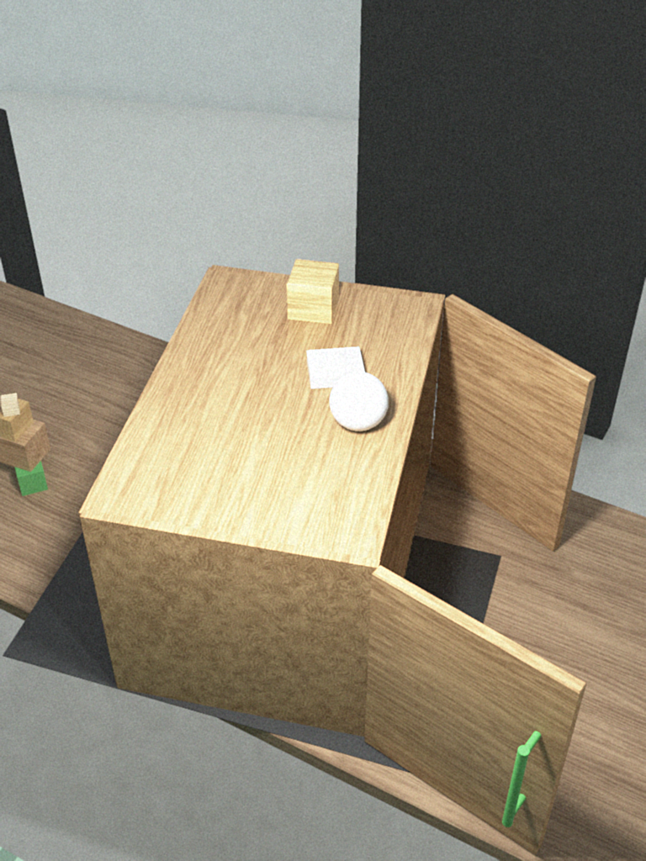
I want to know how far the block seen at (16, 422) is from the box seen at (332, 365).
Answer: 1.7 feet
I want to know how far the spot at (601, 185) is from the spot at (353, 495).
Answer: 5.1 feet
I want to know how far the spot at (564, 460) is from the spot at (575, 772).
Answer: 1.3 feet
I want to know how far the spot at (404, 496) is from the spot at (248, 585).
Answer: 1.6 feet
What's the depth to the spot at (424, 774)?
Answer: 4.2 feet
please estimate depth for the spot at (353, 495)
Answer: 3.9 feet
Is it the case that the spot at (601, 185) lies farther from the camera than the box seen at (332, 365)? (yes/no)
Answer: yes
